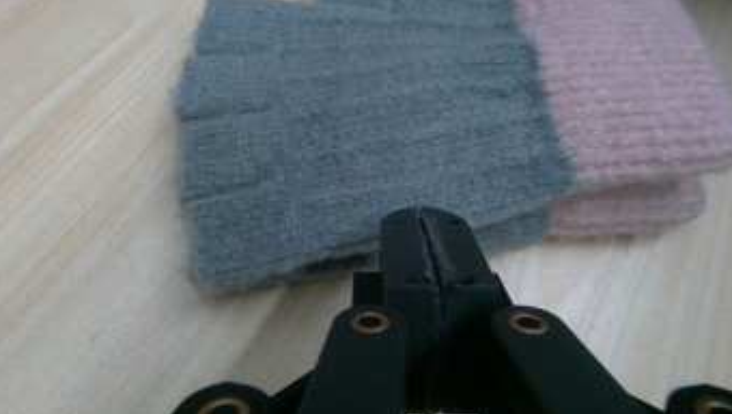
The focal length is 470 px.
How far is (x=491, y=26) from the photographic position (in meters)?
0.149

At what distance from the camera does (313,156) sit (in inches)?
5.02

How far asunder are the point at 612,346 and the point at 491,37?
0.099m

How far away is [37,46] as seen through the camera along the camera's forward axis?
5.91 inches

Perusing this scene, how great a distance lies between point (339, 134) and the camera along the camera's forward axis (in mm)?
130

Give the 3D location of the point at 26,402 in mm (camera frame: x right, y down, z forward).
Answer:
(-78, 45, 108)

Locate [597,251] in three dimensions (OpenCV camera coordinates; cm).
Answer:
(7.3, 1.4, 14.5)

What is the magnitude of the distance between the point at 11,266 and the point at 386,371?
11.1 centimetres

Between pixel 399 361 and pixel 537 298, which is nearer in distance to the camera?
pixel 399 361

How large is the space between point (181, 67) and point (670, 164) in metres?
0.149

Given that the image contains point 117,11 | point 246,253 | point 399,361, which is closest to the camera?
point 399,361

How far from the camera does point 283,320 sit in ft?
0.403

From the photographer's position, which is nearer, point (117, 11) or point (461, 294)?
point (461, 294)

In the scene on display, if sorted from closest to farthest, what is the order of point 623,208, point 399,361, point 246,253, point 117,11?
1. point 399,361
2. point 246,253
3. point 623,208
4. point 117,11

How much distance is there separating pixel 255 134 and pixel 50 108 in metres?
0.064

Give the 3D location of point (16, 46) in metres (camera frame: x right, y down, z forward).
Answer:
(-0.109, -0.050, 0.149)

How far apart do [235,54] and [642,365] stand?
0.496ft

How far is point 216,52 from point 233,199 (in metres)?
0.053

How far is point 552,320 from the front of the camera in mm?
70

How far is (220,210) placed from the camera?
0.391ft

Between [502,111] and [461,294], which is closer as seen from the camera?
[461,294]

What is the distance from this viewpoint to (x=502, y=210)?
125mm

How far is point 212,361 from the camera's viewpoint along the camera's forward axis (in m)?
0.116
